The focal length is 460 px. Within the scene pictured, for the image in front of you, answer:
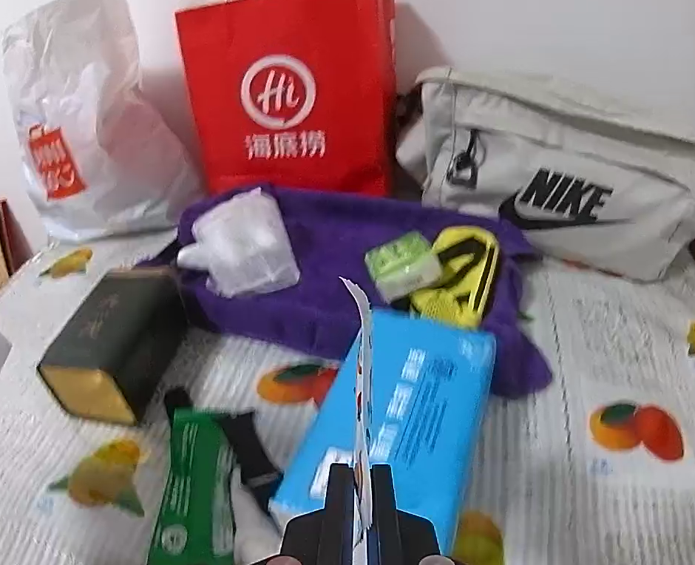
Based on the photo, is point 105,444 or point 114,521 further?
point 105,444

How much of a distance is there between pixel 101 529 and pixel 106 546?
0.015m

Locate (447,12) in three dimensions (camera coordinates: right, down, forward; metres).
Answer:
(0.121, -0.350, 0.498)

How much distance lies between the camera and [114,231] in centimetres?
53.6

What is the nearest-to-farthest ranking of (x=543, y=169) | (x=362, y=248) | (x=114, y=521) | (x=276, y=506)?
(x=276, y=506) < (x=114, y=521) < (x=543, y=169) < (x=362, y=248)

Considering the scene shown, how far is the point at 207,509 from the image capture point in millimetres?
240

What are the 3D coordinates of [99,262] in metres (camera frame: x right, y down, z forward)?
(-0.308, -0.036, 0.510)

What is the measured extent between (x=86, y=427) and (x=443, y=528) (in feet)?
0.925

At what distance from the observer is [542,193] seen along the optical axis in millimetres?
426

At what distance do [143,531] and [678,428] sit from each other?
39.3cm

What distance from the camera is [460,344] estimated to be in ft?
0.898

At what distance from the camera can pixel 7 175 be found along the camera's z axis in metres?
0.722

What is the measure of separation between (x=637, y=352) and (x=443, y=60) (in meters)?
0.420

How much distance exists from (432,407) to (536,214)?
0.286 metres

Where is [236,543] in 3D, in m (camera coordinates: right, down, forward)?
(-0.066, 0.146, 0.224)

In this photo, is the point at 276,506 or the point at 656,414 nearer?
the point at 276,506

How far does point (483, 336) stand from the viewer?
0.924 ft

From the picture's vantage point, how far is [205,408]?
0.319 m

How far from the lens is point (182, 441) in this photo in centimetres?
28.4

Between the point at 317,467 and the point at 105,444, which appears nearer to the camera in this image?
the point at 317,467

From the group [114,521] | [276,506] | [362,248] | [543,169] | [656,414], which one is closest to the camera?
[276,506]

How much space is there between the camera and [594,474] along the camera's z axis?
250mm

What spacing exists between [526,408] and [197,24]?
0.510 m
